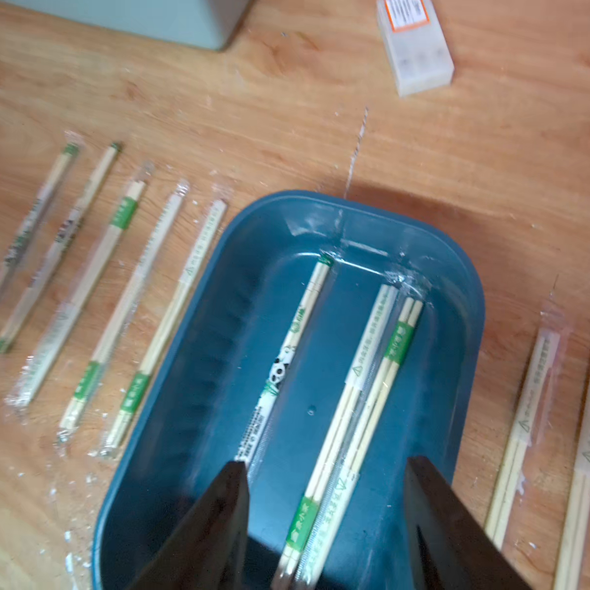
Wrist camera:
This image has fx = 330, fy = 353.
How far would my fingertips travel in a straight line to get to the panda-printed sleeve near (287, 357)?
Approx. 15.1 centimeters
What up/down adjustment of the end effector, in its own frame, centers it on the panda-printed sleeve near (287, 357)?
6.3 centimeters down
